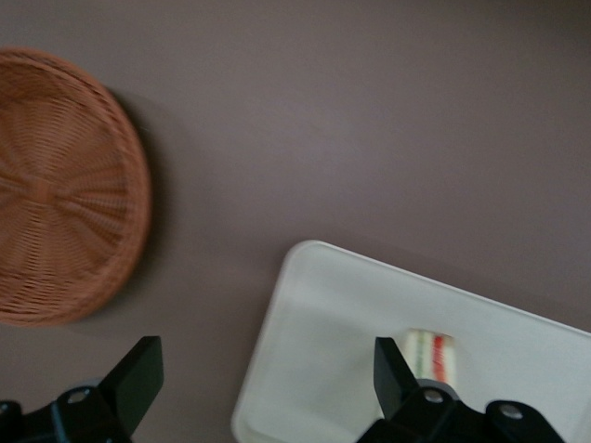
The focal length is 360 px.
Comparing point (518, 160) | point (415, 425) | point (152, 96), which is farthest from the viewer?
point (152, 96)

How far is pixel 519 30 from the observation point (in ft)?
1.19

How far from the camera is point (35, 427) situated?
9.8 centimetres

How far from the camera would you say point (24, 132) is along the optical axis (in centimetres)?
42.0

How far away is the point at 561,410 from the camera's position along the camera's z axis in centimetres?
38.4

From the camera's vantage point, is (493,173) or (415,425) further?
(493,173)

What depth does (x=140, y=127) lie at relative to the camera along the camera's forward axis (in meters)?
0.41

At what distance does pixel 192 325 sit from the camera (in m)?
0.43

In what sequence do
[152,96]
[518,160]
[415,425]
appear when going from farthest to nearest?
[152,96] → [518,160] → [415,425]

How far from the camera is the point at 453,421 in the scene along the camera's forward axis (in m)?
0.10

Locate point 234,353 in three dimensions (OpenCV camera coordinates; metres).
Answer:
(-0.072, 0.156, 0.424)

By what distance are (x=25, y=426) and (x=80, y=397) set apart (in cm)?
1.4

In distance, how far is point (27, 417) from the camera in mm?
103

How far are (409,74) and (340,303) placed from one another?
25.7cm

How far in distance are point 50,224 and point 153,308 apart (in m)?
0.16

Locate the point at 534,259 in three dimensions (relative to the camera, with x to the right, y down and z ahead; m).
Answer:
(0.254, 0.041, 0.378)

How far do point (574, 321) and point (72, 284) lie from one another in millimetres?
559

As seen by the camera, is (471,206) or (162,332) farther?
(162,332)

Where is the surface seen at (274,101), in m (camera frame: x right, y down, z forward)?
(-0.023, -0.132, 0.398)

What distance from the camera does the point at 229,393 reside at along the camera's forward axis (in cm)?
42.9

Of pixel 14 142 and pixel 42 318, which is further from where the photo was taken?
pixel 14 142

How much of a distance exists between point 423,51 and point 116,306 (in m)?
0.45

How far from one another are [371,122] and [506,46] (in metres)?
0.15
